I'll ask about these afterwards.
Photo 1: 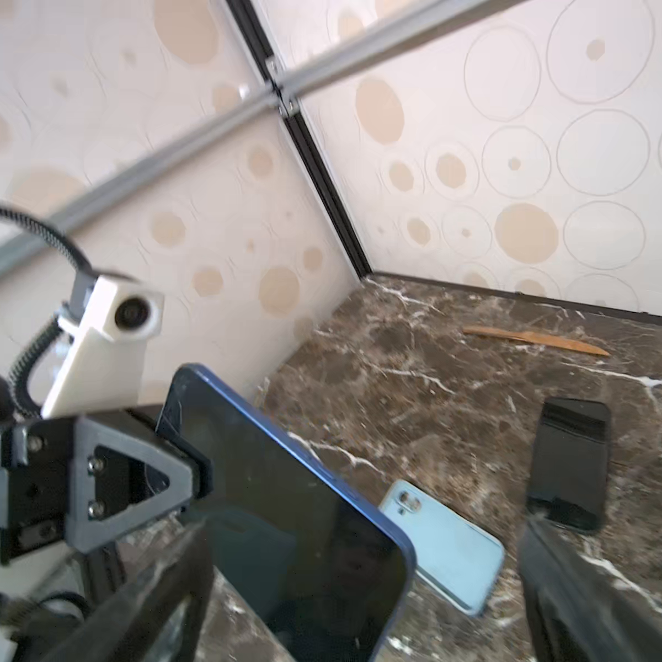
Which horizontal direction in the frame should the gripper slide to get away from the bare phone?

left

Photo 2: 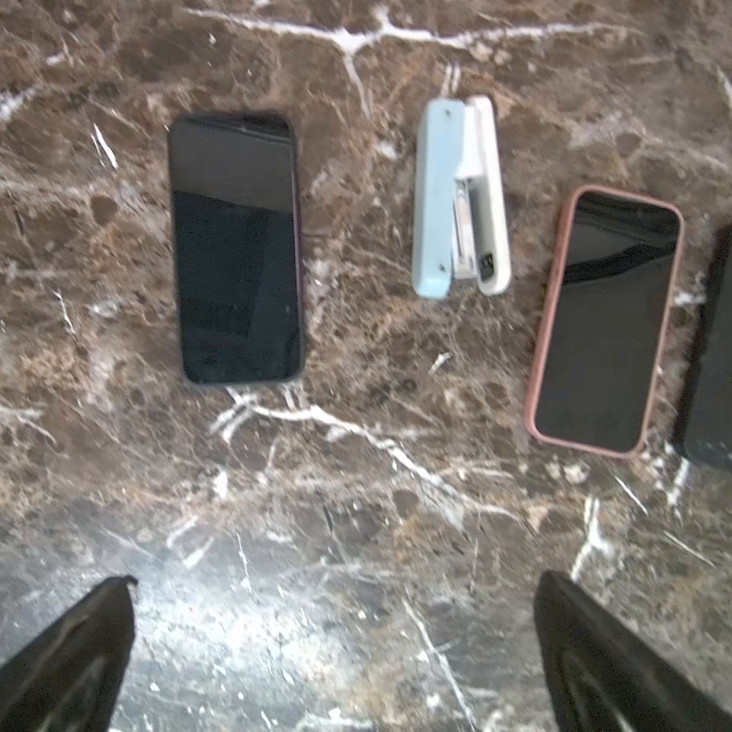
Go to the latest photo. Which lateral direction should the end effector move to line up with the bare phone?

left

